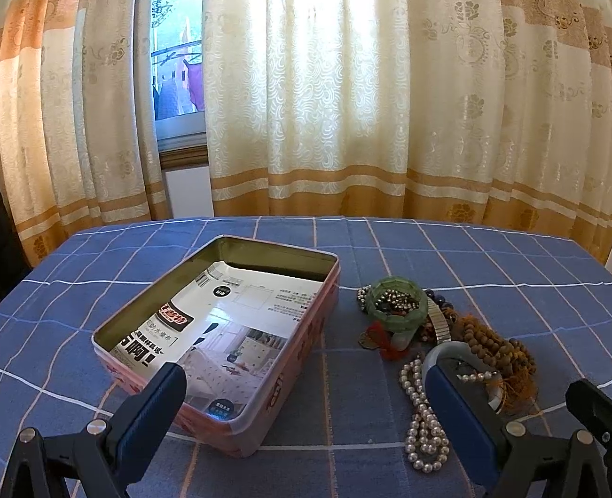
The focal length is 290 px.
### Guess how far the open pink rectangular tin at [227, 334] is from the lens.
About 251 millimeters.

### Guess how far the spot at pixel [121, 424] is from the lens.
About 58 millimeters.

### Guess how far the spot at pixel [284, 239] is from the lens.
About 421 millimeters.

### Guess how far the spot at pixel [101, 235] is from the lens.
About 477 millimeters.

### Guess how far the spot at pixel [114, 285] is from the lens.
About 316 millimeters.

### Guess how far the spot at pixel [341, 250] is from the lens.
About 391 millimeters.

